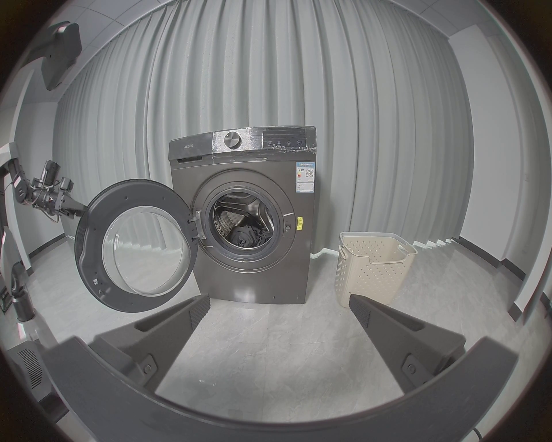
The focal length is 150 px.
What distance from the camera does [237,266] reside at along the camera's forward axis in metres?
0.675

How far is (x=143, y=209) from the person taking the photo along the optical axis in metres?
0.401

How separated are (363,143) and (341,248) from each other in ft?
2.709

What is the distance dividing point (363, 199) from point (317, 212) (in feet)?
1.318

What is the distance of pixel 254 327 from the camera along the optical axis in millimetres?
623

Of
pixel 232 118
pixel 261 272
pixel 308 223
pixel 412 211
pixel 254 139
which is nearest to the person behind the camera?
pixel 254 139

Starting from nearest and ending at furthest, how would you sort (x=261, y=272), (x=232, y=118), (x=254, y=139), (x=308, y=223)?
(x=254, y=139), (x=308, y=223), (x=261, y=272), (x=232, y=118)

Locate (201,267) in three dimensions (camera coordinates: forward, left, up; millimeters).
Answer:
(692, 373, -234)

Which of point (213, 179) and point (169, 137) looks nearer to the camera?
point (213, 179)

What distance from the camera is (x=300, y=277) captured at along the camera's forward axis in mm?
672

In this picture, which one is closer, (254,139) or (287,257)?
(254,139)

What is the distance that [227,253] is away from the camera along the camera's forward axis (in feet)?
2.176

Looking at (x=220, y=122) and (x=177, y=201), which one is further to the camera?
(x=220, y=122)

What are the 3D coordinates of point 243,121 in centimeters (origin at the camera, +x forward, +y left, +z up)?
(92.6, 23.0, 70.1)

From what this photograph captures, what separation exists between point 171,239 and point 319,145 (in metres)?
1.507

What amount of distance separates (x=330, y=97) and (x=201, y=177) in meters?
1.032

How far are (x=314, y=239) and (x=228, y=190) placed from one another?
84.9 cm

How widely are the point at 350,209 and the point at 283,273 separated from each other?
78.8 centimetres

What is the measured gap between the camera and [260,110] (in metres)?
0.884

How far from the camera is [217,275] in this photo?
70.2 cm

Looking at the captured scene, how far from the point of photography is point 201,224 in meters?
0.617

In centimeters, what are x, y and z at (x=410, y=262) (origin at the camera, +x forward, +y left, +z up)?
(56.0, -65.9, -20.1)

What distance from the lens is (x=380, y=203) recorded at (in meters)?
1.087
